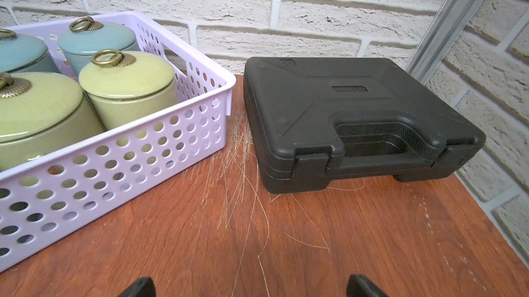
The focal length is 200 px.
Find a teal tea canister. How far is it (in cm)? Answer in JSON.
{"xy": [90, 36], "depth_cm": 22.6}
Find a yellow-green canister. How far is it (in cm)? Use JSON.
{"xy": [127, 80], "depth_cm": 17.4}
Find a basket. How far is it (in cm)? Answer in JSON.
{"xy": [34, 202], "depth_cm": 14.3}
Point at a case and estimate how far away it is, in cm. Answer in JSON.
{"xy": [343, 118], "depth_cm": 20.9}
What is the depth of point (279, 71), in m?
0.255
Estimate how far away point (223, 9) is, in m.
0.344
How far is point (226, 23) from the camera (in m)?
0.356
